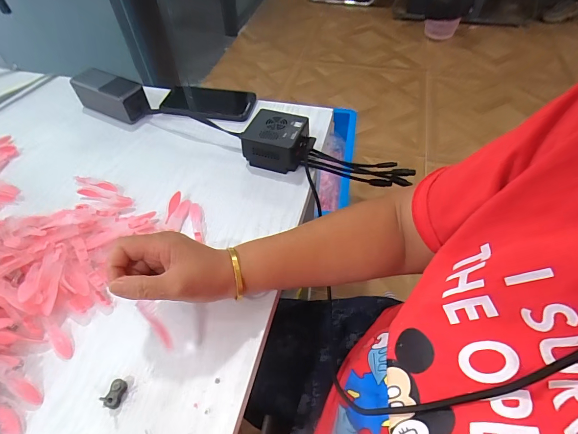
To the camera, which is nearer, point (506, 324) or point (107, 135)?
point (506, 324)

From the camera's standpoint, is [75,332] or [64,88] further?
[64,88]

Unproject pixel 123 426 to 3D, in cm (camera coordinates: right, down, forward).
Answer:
(-14.6, 18.6, 27.6)

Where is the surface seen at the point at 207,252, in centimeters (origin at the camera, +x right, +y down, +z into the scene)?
(-7.7, 3.3, 30.3)

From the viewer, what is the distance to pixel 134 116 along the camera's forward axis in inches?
21.72

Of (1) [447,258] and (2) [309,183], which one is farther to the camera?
(2) [309,183]

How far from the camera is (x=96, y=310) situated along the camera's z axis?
342 millimetres

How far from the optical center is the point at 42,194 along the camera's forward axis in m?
0.468

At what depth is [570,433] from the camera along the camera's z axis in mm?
171

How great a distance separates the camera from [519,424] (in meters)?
0.192

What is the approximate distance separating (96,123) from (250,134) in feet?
1.018

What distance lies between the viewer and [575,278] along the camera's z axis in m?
0.184

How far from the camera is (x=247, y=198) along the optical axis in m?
0.446

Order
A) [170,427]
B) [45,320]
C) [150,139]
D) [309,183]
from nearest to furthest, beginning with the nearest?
[170,427] < [45,320] < [309,183] < [150,139]

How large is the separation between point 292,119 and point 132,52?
1501 mm

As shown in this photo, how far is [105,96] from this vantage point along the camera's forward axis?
545mm

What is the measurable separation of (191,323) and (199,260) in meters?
0.084

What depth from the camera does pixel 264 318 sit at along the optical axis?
34.0 centimetres

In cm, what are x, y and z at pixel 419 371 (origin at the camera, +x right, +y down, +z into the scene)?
(9.8, 11.7, 24.9)

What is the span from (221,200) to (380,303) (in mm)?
275

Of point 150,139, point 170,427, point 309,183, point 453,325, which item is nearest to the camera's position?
point 453,325

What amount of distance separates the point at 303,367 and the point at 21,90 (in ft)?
2.438

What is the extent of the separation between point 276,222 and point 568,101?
0.289 m
